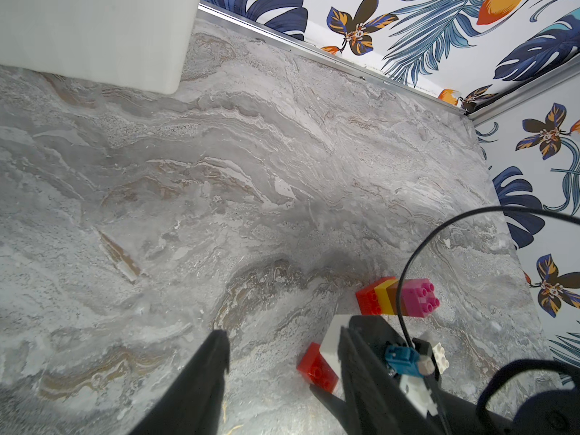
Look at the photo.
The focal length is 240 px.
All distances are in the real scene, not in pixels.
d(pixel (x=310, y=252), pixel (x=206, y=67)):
0.255 m
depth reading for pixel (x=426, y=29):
0.464 m
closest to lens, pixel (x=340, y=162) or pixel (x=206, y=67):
Pixel (x=206, y=67)
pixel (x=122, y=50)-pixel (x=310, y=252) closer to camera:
Pixel (x=122, y=50)
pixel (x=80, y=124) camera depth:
0.216 m
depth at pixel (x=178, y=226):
0.240 m
